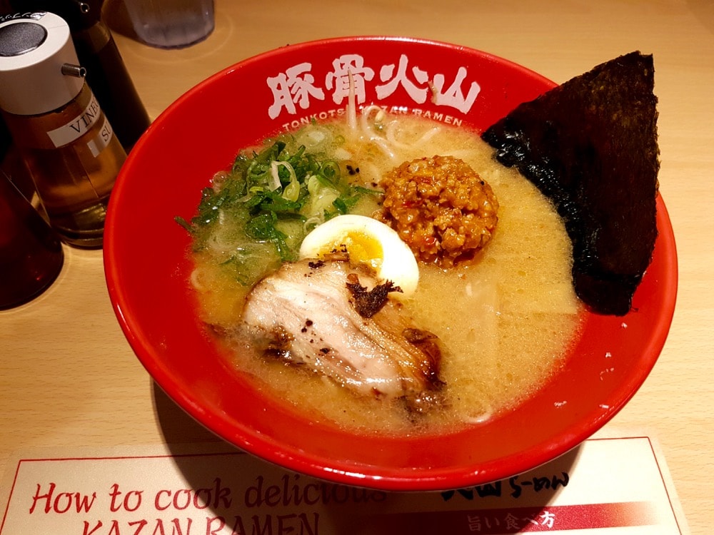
### Quick check: the ground chili paste ball located at (440, 209) wider than 0.09m?
No

### Along whichever side is longest, how long is the sliced chashu pork located at (342, 333)? [meters]
About 0.077m.

### Compute the depth of the ground chili paste ball located at (440, 209) in camera coordinates. [meters]
Somewhere near 0.290m.

### Please report the distance between the lens and the half boiled egg located at (365, 248). [meters]
0.287m from the camera.

